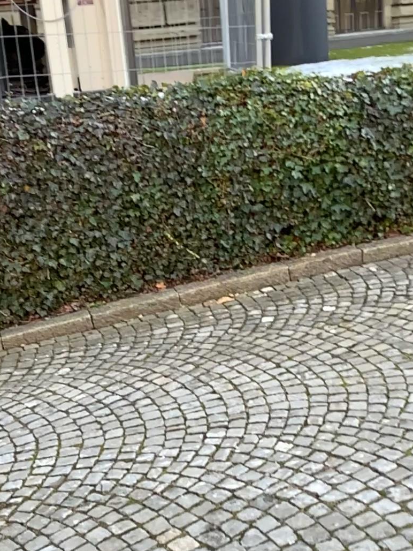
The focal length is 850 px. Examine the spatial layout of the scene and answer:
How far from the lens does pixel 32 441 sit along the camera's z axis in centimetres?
422

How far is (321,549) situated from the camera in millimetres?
2950

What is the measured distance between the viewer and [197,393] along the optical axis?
14.8ft

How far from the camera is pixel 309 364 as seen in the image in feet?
15.3

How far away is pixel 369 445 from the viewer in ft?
12.1

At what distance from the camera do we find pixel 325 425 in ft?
12.9

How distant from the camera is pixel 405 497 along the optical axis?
3.22m
